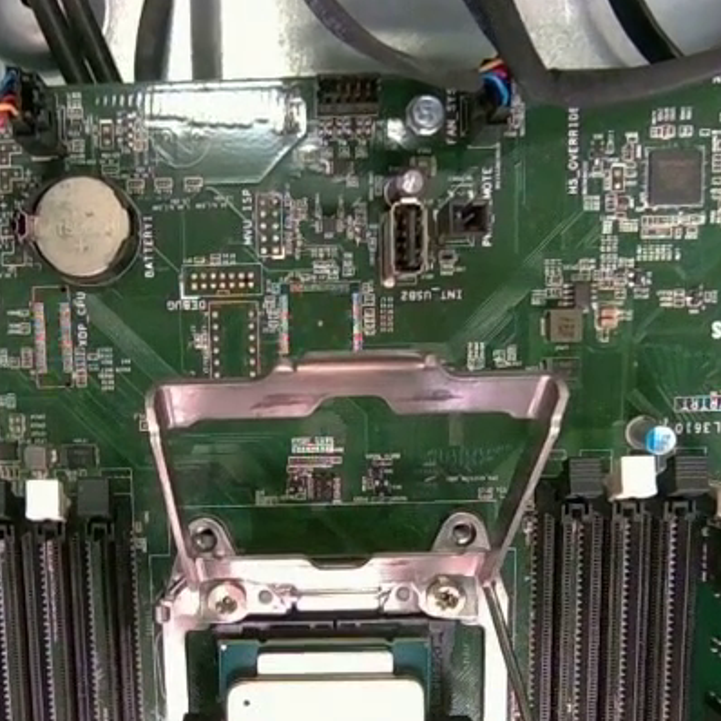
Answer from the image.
Operator: Hey, can you tell me if the chip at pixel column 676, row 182 is wider than 22 millimeters?
Robot: no
Operator: Looking through the camera, how would the chip at pixel column 676, row 182 have to move, left/right, up/down and forward/back, to end up at the green circuit board at pixel column 595, row 245?
Robot: left by 16 millimeters, then down by 13 millimeters, then forward by 2 millimeters
